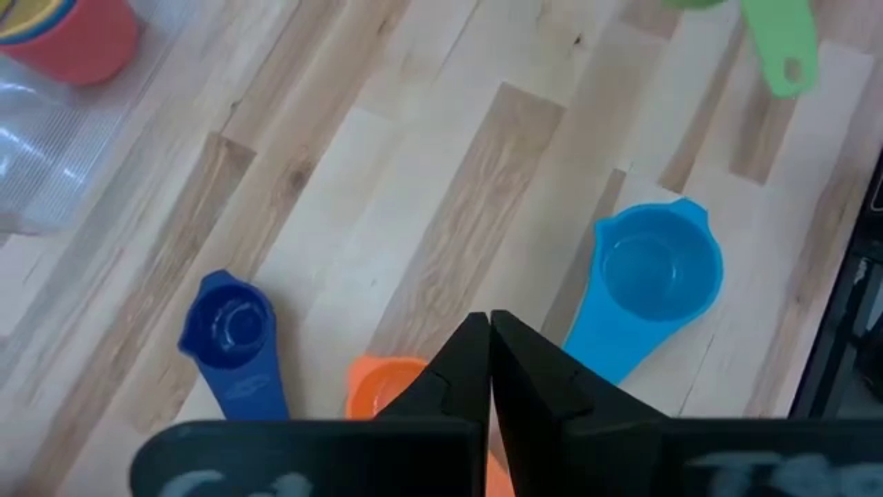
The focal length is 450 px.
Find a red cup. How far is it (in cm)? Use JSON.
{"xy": [76, 35], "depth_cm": 28.4}
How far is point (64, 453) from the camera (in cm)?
27.9
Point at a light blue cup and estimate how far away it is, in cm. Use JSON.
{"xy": [649, 275], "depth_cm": 26.7}
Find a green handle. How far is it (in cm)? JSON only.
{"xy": [774, 49], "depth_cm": 29.3}
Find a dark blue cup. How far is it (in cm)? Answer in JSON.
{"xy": [229, 338], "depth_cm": 27.9}
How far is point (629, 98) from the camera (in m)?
0.30
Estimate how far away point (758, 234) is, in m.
0.27
